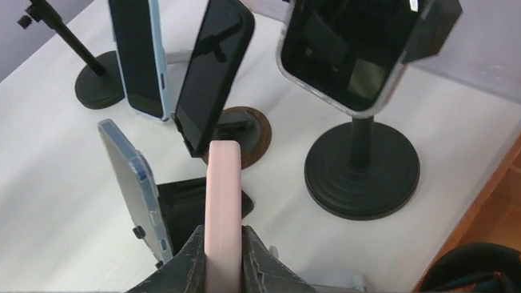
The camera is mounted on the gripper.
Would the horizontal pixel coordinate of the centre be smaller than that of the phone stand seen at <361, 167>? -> yes
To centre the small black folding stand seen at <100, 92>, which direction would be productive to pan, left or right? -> left
